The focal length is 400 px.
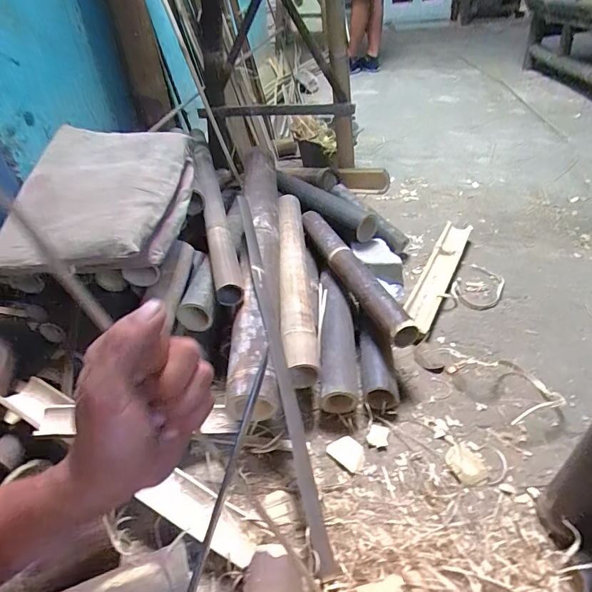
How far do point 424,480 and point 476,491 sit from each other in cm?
7.5

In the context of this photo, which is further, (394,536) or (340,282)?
(340,282)

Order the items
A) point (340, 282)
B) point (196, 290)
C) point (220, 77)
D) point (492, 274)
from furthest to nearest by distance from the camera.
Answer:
point (220, 77) > point (492, 274) > point (340, 282) > point (196, 290)

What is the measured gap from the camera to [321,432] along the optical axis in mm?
686

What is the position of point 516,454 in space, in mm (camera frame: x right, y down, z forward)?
(347, 250, 634)

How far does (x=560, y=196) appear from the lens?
1229 millimetres

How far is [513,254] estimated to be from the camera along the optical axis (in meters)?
1.012

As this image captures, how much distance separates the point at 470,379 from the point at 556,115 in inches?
59.70

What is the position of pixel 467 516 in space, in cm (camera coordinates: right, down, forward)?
(24.2, 31.1, 56.9)

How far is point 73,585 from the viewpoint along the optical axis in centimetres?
49.0

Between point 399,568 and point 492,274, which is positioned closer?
point 399,568

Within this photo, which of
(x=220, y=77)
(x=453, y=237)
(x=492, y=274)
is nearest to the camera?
(x=492, y=274)

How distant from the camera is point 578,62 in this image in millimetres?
1906

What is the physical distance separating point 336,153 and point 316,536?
1.077 m

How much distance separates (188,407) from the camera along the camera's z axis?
268 millimetres

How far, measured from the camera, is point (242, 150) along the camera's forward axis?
1.330 metres

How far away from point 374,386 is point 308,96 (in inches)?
64.94

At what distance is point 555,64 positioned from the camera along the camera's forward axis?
6.715ft

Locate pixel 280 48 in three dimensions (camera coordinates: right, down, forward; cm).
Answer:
(-9.3, -149.1, 243.5)

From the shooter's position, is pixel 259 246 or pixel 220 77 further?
pixel 220 77

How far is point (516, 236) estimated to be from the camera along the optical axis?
1082 mm

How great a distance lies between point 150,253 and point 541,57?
96.42 inches

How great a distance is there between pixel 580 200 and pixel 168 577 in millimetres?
1381
